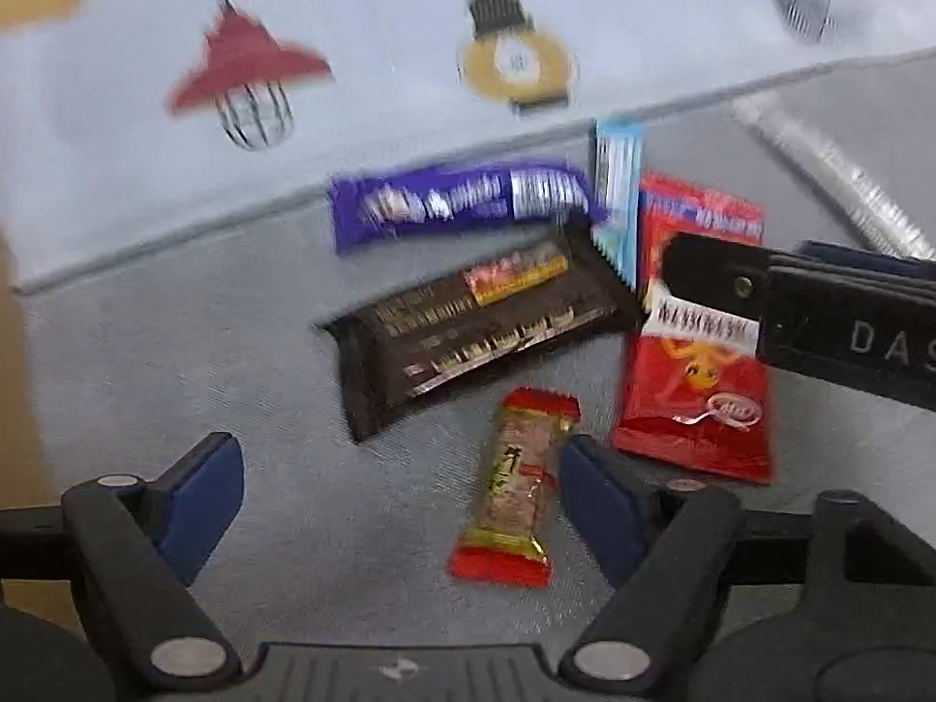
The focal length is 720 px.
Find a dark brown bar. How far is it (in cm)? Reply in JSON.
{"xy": [472, 327], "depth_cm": 25.6}
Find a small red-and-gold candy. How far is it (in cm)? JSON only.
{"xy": [512, 503], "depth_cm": 22.0}
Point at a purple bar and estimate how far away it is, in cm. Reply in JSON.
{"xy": [458, 200], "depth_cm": 28.9}
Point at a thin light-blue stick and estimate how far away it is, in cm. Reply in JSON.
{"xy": [617, 198], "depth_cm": 30.9}
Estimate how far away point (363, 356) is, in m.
0.253
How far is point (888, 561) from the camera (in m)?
0.073
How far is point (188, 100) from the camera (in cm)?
31.2
